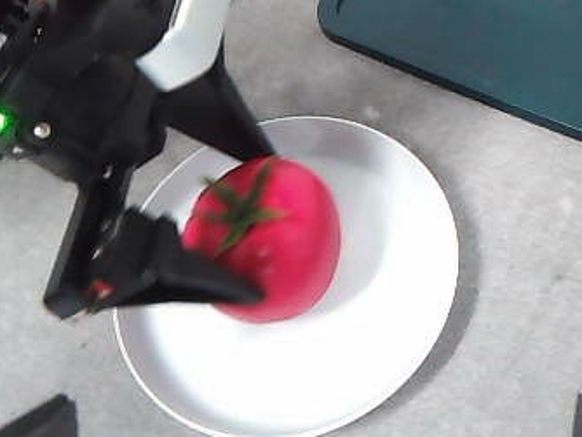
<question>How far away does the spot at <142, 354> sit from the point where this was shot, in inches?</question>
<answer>It's 16.1 in away.</answer>
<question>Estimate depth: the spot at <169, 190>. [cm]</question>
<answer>I'd say 45.1 cm.</answer>
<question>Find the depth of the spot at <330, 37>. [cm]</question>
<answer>Roughly 49.0 cm.</answer>
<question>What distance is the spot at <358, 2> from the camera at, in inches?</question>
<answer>I'd say 19.5 in.</answer>
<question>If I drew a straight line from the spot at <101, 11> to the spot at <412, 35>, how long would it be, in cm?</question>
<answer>Close to 24.2 cm.</answer>
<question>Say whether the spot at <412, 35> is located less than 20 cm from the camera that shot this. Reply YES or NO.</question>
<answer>NO.</answer>
